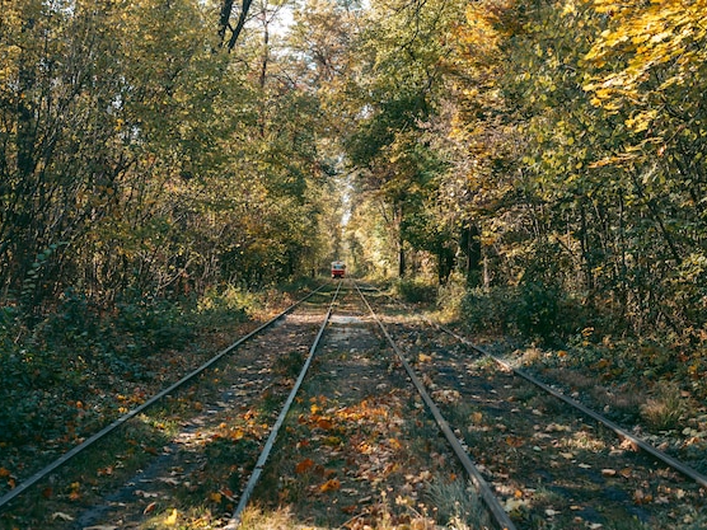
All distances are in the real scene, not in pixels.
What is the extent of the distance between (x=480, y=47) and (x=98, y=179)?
10.6 meters

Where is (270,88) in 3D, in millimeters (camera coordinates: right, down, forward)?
(-3956, -8385, 28313)

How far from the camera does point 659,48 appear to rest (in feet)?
21.3

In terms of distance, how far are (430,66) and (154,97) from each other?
11181 millimetres

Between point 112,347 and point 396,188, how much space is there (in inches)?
659

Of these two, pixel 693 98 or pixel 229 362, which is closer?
pixel 693 98

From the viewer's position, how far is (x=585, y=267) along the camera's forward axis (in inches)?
576

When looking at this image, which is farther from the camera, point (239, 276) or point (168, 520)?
point (239, 276)

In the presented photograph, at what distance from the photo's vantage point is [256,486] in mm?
5575

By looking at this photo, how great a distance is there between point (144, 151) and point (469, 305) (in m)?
10.4

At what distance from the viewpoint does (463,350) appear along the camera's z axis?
46.7ft

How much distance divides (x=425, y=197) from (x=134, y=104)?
1500 cm

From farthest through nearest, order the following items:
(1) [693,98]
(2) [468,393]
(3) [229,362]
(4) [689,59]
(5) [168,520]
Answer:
(3) [229,362] → (2) [468,393] → (1) [693,98] → (4) [689,59] → (5) [168,520]

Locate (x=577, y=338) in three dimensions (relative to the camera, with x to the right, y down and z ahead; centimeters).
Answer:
(473, 155, 1271)

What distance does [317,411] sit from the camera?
27.3 feet

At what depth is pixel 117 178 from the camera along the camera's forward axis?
12.2 meters

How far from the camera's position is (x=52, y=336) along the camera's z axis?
9.96 meters

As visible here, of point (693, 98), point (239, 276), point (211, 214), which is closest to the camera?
point (693, 98)

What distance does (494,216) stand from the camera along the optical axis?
56.7ft

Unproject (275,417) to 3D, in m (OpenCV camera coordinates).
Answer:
(-1.07, 2.09, 8.17)

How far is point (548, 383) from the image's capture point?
10458mm

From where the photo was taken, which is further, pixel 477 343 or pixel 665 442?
pixel 477 343

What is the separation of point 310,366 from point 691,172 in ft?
24.3
